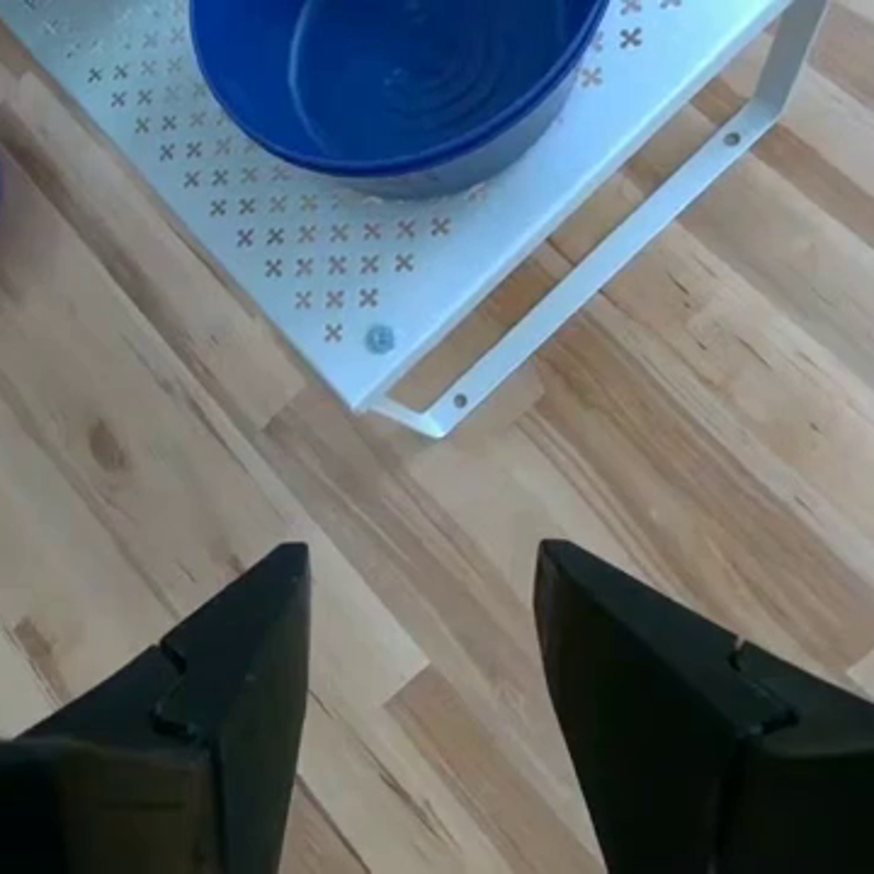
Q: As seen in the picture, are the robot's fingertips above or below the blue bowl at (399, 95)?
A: below
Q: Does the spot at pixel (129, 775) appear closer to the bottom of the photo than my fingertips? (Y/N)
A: Y
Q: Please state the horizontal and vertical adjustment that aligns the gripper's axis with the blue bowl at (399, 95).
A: right: 0.2 centimeters; up: 7.1 centimeters
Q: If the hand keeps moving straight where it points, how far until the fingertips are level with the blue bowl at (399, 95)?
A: 17.5 centimeters
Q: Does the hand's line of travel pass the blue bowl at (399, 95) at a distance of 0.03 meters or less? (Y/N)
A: N
